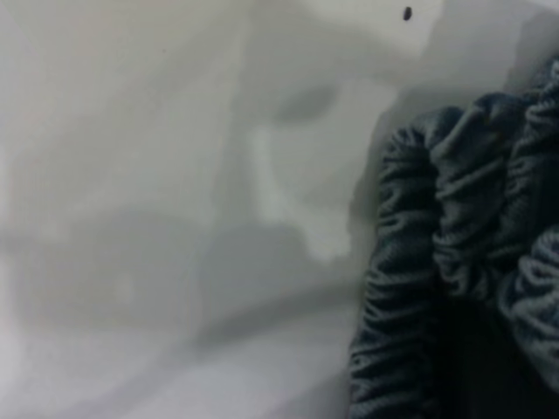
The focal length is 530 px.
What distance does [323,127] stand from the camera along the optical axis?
91 millimetres

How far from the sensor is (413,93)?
0.316ft

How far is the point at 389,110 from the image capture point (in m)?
0.10

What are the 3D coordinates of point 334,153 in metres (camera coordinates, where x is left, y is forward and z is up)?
(-0.008, 0.092, 0.011)

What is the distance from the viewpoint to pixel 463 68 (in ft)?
0.32

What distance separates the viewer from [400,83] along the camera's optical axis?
0.313 feet

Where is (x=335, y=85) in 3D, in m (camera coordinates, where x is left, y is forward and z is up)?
(-0.009, 0.092, 0.022)

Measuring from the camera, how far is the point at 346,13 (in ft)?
0.30

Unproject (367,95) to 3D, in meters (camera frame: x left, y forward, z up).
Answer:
(-0.014, 0.092, 0.021)

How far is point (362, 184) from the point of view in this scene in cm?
9.6

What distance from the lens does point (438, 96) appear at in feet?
0.32

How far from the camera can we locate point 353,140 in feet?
0.30
